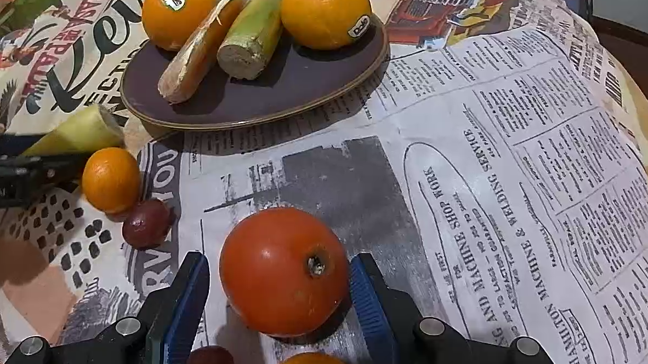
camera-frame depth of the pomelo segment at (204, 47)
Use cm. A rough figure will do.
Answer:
20 centimetres
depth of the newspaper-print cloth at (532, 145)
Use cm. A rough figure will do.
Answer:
15 centimetres
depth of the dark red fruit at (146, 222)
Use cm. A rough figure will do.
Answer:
16 centimetres
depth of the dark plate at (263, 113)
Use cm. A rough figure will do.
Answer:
18 centimetres
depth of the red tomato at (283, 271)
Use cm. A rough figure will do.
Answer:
11 centimetres
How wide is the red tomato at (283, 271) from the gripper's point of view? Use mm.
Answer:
45 millimetres
